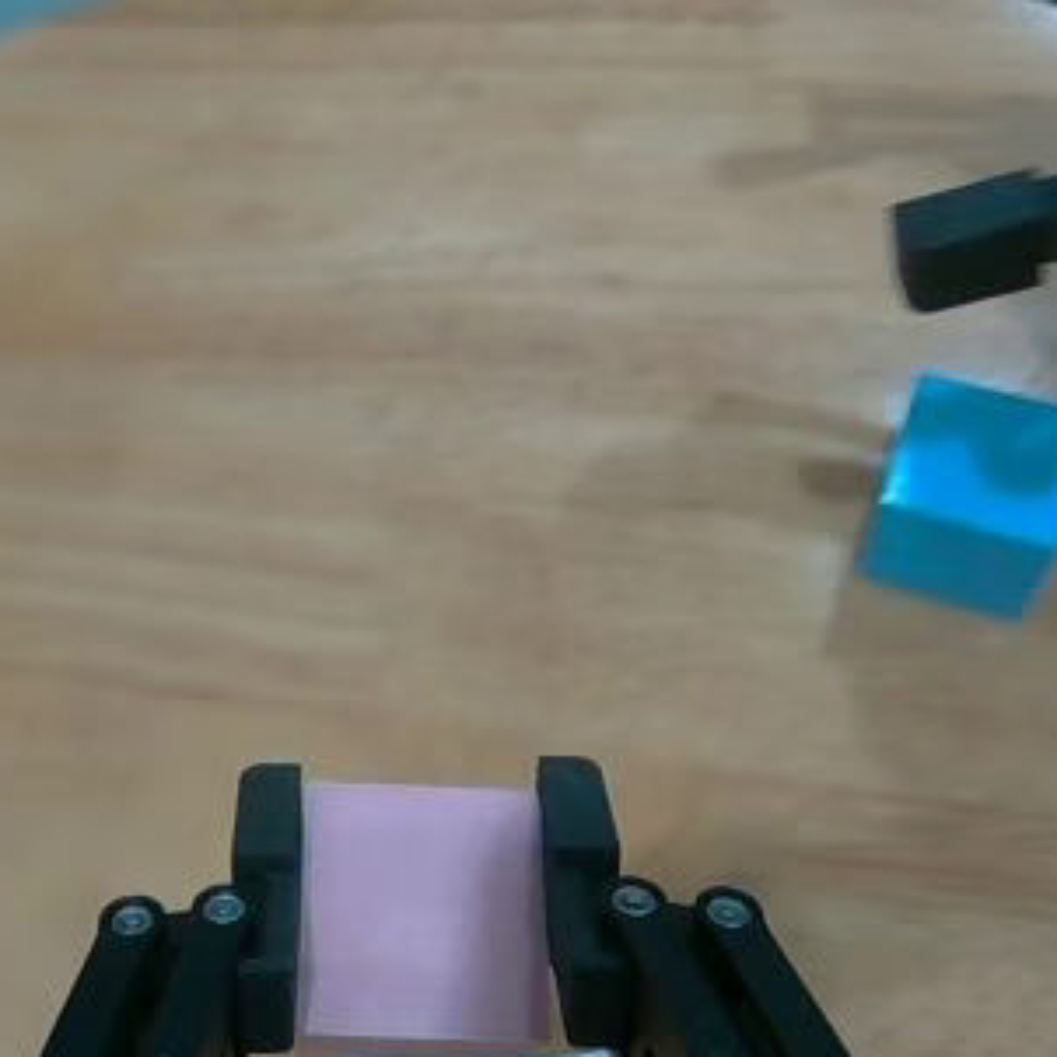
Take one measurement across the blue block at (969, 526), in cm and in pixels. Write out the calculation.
Physical size: about 4.0 cm
Edges: (948, 599), (1009, 394)
Size in pixels = sqrt((1009 - 948)^2 + (599 - 394)^2) = 214 px
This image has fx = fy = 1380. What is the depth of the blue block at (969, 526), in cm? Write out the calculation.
Depth = focal length * physical size / size in pixels = 1380 * 4.0 / 214 = 25.8 cm
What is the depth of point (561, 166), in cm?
33.4
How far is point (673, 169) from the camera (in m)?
0.328
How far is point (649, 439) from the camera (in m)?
0.291
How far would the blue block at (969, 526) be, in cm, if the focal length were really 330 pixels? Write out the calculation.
Depth = focal length * physical size / size in pixels = 330 * 4.0 / 214 = 6.2 cm
